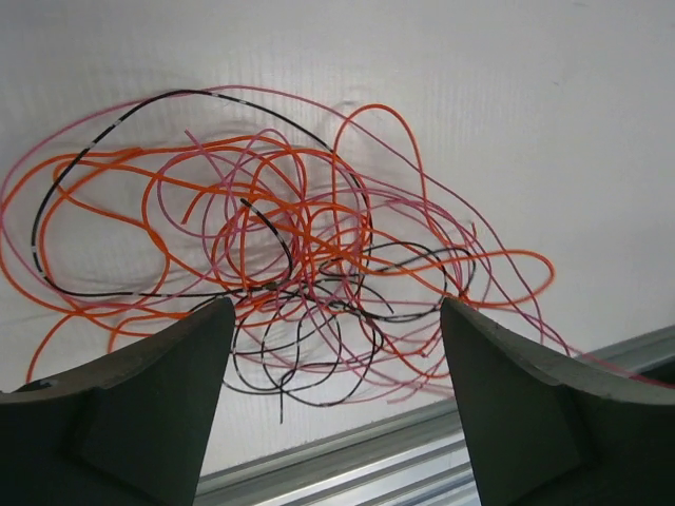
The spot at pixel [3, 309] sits 18.6 centimetres from the camera.
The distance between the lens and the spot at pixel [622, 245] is 33.7 centimetres.
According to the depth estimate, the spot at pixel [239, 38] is 18.3 centimetres from the camera.
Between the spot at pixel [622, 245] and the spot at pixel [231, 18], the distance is 33.5 centimetres.
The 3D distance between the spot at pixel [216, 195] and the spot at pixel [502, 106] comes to 17.5 centimetres.
